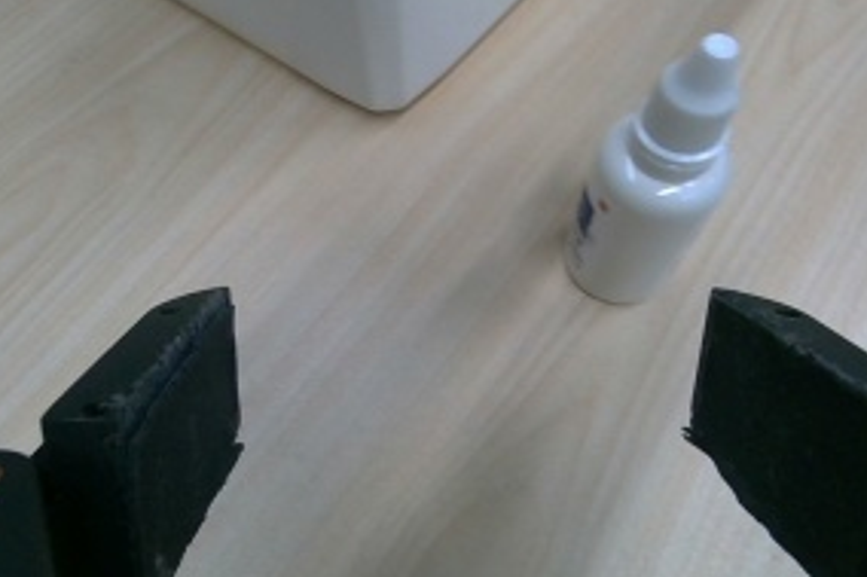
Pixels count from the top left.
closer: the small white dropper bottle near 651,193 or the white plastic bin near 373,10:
the small white dropper bottle
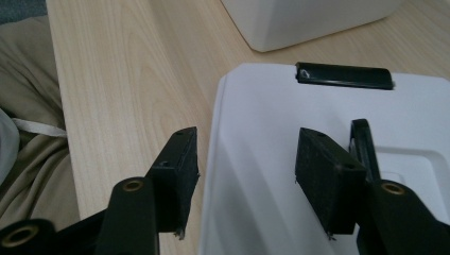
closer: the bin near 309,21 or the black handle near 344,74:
the black handle
